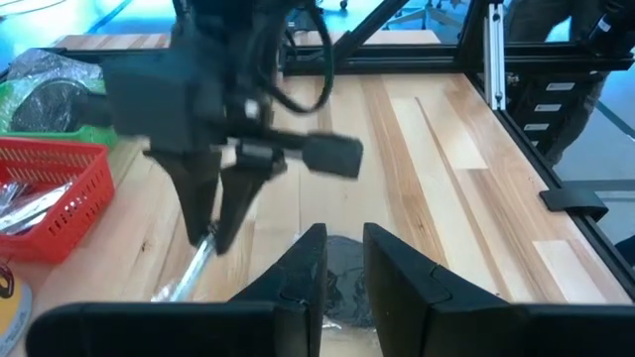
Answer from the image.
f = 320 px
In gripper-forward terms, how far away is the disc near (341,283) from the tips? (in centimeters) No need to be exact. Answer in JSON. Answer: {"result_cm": 13}
